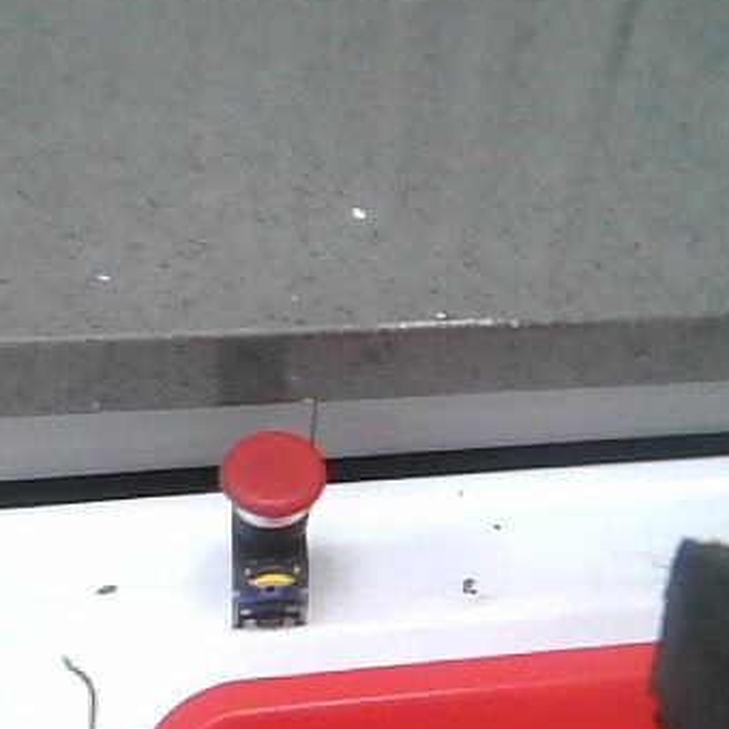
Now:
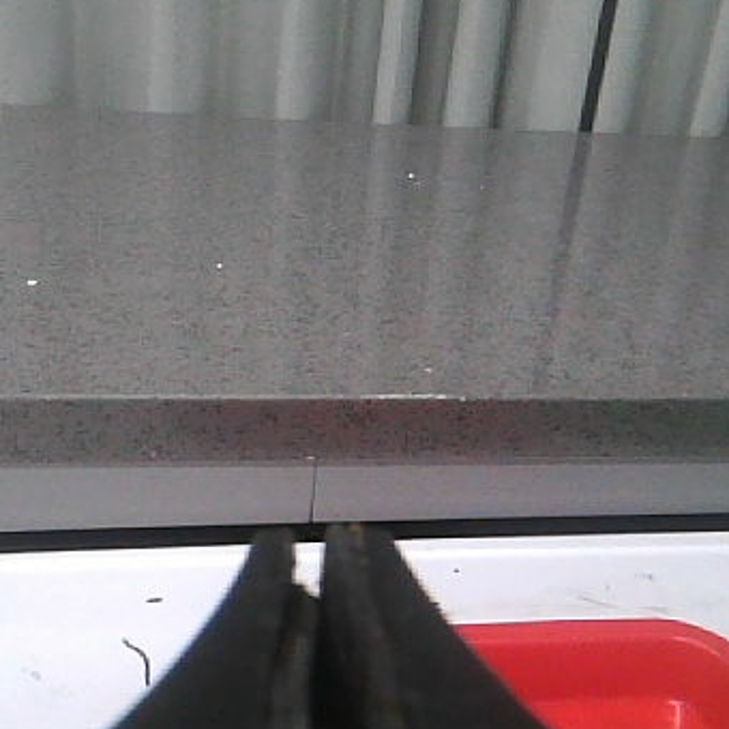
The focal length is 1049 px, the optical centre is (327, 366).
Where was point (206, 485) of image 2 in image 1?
[176, 431]
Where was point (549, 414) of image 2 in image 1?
[631, 337]
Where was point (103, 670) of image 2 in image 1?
[43, 706]
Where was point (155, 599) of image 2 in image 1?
[109, 587]
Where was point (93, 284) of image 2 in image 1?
[23, 136]
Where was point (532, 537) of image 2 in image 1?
[596, 472]
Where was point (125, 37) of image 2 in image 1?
out of view
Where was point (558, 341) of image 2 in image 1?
[643, 214]
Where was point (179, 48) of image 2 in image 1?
out of view
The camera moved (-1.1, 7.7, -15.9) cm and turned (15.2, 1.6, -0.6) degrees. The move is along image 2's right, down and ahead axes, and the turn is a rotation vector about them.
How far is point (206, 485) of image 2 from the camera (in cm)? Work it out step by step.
Same point in image 1: (176, 431)
Lens distortion: small
Without the rotation = (176, 431) rotated by (-15.2, -1.6, 0.6) degrees = (135, 721)
Disparity in y = 721 - 485 = 236 px
Pixels from centre = 721 - 366 = 355 px
Depth = (focal length × move down - pixels from centre × move ahead) / disparity = (1049 × 7.7 - 355 × (-15.9)) / 236 = (8077.3 - (-5644.5)) / 236 = 13721.8 / 236 = 58.1 cm
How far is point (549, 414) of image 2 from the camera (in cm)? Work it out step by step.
Same point in image 1: (631, 337)
Lens distortion: small
Without the rotation = (631, 337) rotated by (-15.2, -1.6, 0.6) degrees = (606, 622)
Disparity in y = 622 - 414 = 208 px
Pixels from centre = 622 - 366 = 256 px
Depth = (focal length × move down - pixels from centre × move ahead) / disparity = (1049 × 7.7 - 256 × (-15.9)) / 208 = (8077.3 - (-4070.4)) / 208 = 12147.7 / 208 = 58.4 cm
